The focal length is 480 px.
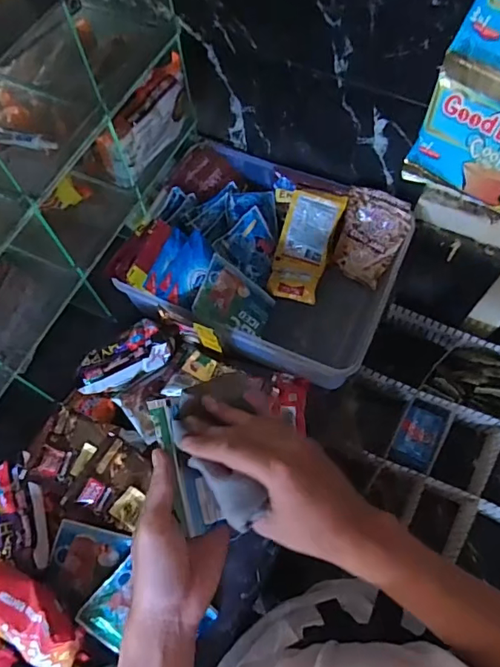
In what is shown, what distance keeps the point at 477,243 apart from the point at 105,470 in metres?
0.54

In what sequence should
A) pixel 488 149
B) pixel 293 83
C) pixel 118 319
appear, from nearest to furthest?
pixel 488 149, pixel 293 83, pixel 118 319

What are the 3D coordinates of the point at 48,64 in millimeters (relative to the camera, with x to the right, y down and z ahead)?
(-239, -319, 571)

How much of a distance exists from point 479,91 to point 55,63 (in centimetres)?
50.7

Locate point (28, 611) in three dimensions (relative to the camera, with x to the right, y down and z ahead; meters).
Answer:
(-0.195, 0.245, 0.425)

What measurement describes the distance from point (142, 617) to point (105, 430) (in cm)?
20.5

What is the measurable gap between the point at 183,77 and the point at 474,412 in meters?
0.60

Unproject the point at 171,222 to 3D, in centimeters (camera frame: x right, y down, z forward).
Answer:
(-10.3, -14.6, 63.4)

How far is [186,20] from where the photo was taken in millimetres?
571

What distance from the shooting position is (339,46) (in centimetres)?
50.9

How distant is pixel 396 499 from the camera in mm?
724

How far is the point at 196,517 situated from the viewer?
410 mm

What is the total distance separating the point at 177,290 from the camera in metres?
0.57

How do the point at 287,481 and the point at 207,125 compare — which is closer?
the point at 287,481

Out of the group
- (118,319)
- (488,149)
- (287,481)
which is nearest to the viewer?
(488,149)

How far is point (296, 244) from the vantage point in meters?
0.66

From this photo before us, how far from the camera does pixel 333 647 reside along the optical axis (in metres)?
0.39

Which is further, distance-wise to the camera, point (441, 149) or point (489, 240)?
point (489, 240)

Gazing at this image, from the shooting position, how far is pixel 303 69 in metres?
0.55

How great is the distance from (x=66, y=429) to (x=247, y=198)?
37.6 cm

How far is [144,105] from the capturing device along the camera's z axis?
1.777ft

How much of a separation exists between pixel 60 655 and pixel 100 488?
145 millimetres

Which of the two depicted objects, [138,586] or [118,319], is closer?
[138,586]
